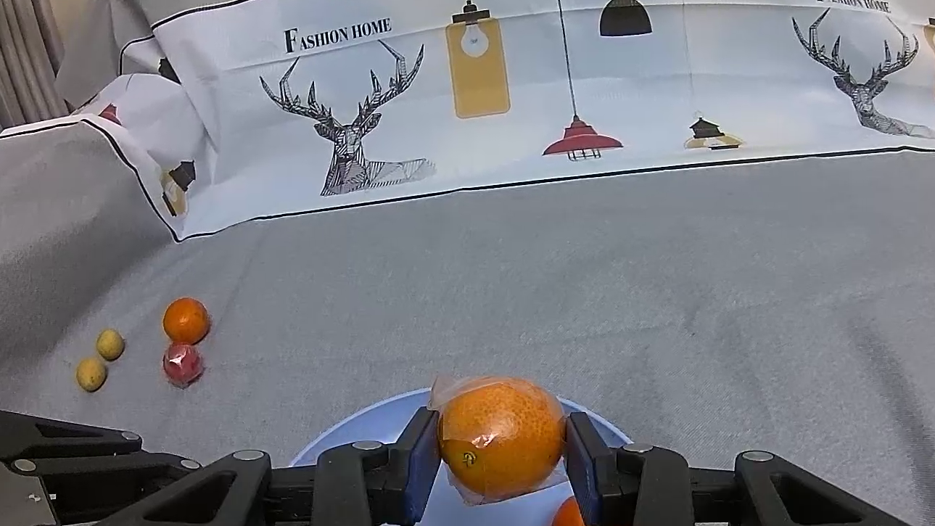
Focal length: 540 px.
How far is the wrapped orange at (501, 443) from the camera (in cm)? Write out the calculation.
Actual size ~ 3.1 cm
Edge pixels: (493, 376), (508, 498)
Size in the image = sqrt((508 - 493)**2 + (498 - 376)**2) = 123 px
Depth = focal length * actual size / size in the image = 540 * 3.1 / 123 = 13.6 cm
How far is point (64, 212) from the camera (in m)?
0.369
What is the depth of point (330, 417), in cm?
31.9
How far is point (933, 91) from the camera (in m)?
0.509
